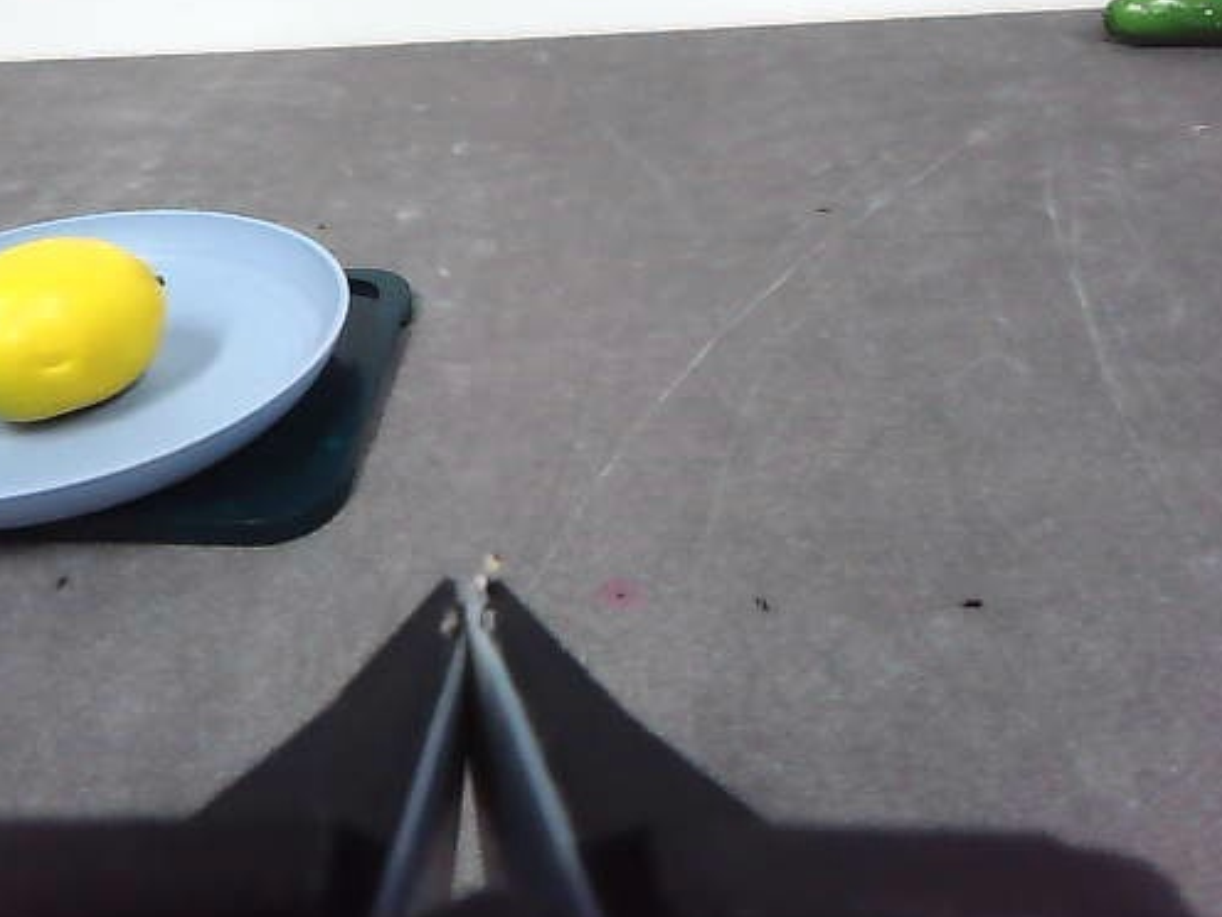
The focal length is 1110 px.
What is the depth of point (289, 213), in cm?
52.9
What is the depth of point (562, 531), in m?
0.32
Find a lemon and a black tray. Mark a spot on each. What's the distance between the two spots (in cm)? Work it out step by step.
Lemon: pixel (43, 329), depth ~ 34.0 cm
Black tray: pixel (284, 484), depth ~ 34.2 cm
Difference in the image plane ~ 8.7 cm
Depth difference = 34.2 - 34.0 = 0.2 cm
Straight-line distance = sqrt(difference in the image plane**2 + depth difference**2) = sqrt(8.7**2 + 0.2**2) = 8.7 cm
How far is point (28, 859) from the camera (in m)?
0.06
